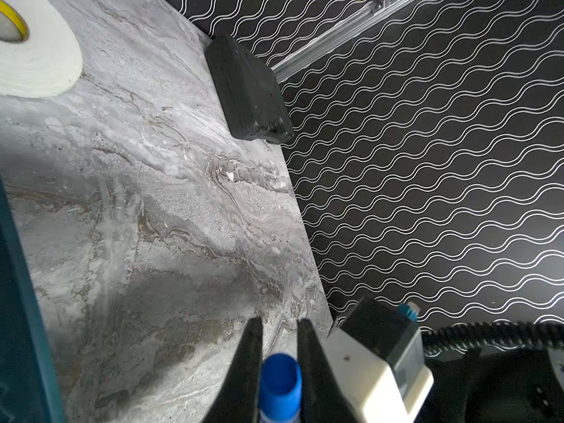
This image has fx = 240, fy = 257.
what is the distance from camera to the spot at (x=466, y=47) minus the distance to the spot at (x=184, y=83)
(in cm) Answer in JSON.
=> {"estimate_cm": 15}
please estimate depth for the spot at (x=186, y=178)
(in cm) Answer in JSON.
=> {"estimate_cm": 33}
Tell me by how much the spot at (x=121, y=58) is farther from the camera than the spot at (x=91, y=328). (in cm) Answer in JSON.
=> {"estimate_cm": 9}
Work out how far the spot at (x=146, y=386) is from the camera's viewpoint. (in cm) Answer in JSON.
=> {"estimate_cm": 23}
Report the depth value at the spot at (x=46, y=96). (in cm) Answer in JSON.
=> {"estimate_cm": 21}
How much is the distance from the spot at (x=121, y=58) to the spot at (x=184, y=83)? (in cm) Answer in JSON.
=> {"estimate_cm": 11}
